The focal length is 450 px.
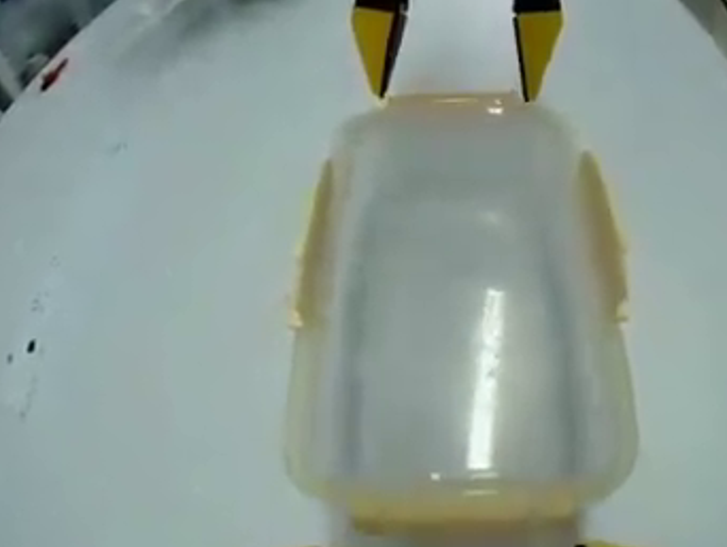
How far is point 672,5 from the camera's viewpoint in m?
0.397

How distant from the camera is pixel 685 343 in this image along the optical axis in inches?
7.23

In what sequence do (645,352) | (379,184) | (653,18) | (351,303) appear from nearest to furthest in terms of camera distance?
(645,352), (351,303), (379,184), (653,18)

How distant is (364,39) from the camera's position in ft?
0.645

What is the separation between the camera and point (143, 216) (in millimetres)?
320

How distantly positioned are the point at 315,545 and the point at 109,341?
187 mm

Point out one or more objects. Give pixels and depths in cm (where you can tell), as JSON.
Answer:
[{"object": "yellow strip", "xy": [462, 507], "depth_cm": 16.9}, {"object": "white table", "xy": [79, 362], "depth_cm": 25.9}, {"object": "yellow latch", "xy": [309, 245]}, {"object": "clear plastic food container", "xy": [462, 330]}]

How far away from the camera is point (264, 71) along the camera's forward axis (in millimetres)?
399

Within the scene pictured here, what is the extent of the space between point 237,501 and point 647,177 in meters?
0.304

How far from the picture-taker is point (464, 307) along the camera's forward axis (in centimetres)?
22.1

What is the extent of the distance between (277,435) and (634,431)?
0.555ft

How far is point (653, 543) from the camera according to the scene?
0.453 feet

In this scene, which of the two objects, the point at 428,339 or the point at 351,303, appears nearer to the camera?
the point at 428,339

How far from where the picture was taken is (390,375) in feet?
0.687

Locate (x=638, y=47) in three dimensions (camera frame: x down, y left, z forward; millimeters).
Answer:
(-231, -246, 337)

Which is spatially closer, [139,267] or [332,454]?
[332,454]

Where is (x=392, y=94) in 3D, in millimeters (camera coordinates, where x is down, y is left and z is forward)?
(-140, -17, 334)

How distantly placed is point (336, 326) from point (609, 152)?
209 millimetres
